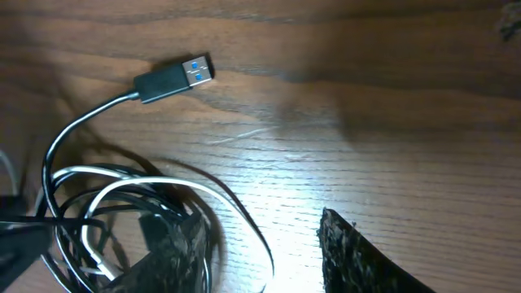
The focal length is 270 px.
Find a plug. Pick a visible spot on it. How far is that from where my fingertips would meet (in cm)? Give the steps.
Where the fingertips would meet: pixel (257, 242), depth ≈ 9.5 cm
Plug: pixel (175, 77), depth ≈ 13.9 cm
Forward = object depth - fingertip depth = 13.9 - 9.5 = 4.4 cm
Right of the fingertips ≈ -4.3 cm
Down from the fingertips ≈ -7.0 cm
Distance = √(forward² + right² + down²) = √(4.4² + (-4.3)² + (-7.0)²) = 9.3 cm
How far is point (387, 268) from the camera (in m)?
0.063
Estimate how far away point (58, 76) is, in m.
0.167
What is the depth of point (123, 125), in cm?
16.3
